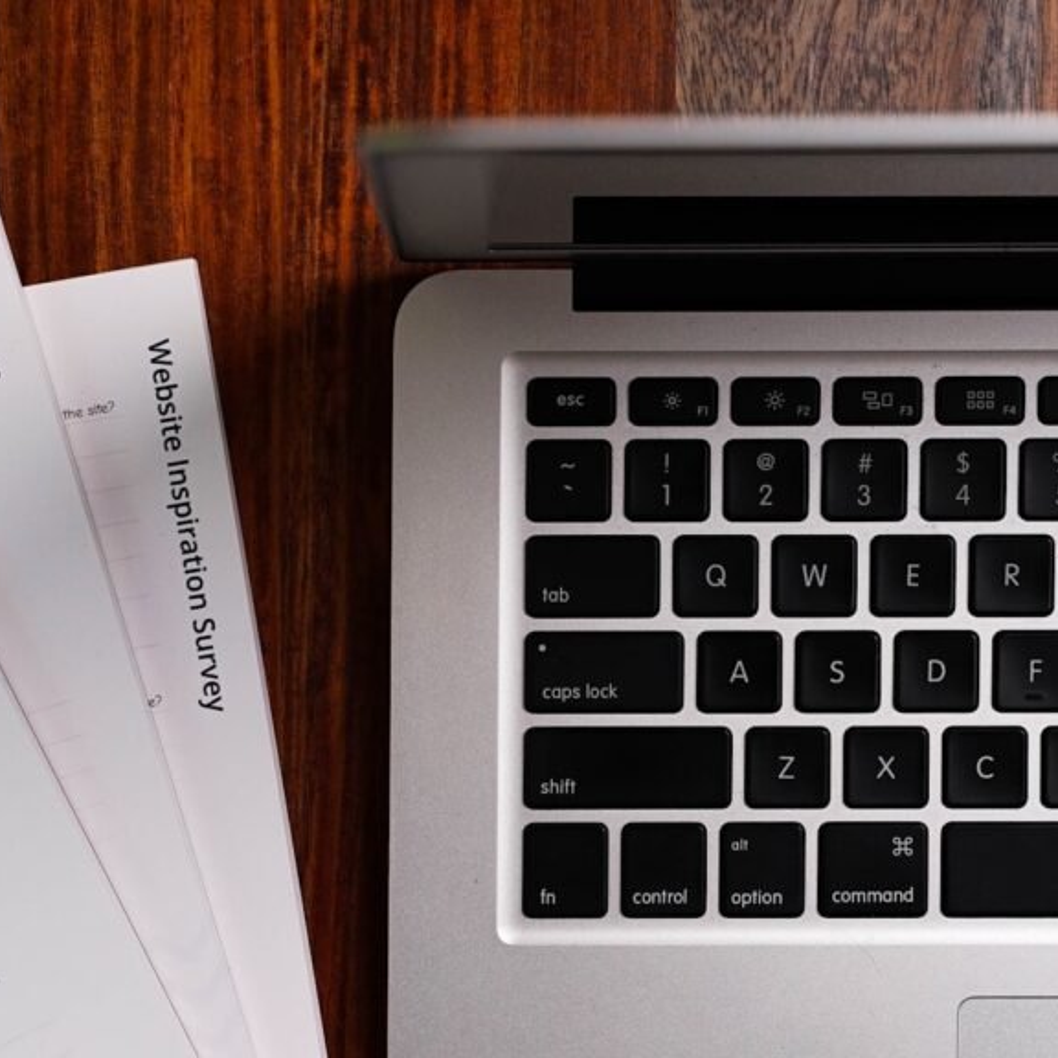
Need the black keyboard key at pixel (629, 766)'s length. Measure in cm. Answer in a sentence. The real-world length of the black keyboard key at pixel (629, 766) comes to approximately 4.0 centimetres.
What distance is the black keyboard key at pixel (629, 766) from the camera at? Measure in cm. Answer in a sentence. The camera sees the black keyboard key at pixel (629, 766) at a depth of 38.5 centimetres.
